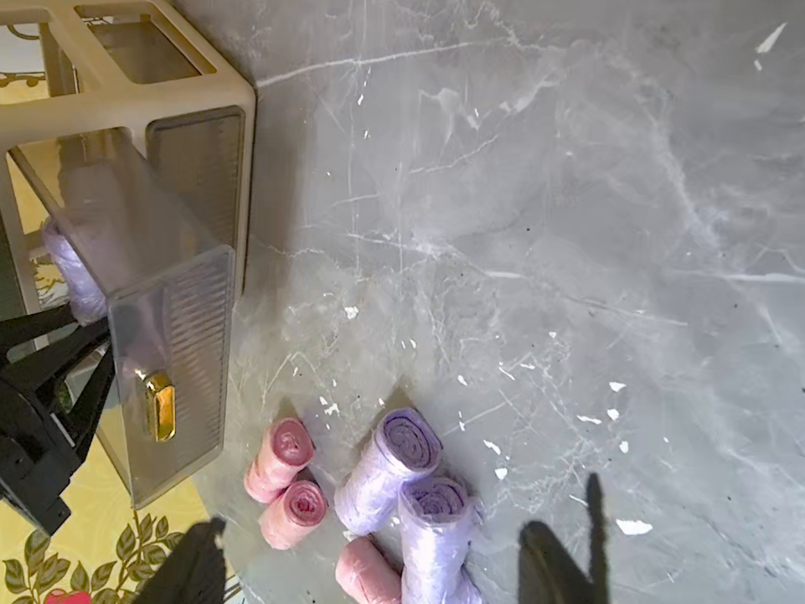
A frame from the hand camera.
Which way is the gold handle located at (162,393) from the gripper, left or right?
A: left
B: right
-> A
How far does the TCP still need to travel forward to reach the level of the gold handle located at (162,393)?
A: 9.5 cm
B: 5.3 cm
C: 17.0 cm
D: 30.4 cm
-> C
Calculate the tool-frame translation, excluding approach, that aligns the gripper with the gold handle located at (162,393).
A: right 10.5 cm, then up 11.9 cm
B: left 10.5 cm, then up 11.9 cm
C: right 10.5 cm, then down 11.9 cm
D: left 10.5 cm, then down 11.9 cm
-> D
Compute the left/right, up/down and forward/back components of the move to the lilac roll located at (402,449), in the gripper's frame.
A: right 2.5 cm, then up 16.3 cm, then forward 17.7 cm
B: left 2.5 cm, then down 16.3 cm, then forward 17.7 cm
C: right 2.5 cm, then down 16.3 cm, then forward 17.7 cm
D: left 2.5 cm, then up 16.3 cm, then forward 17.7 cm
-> C
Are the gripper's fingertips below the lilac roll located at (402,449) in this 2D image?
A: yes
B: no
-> A
